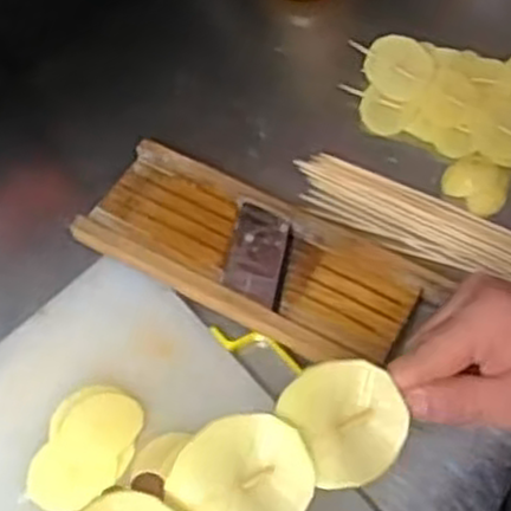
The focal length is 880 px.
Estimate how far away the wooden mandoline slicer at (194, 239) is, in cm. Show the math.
Edges: (108, 192), (407, 334)
True size ~ 25.5 cm
Apparent size = sqrt((407 - 108)**2 + (334 - 192)**2) = 331 px
Distance from the camera = focal length * true size / apparent size = 880 * 25.5 / 331 = 67.8 cm
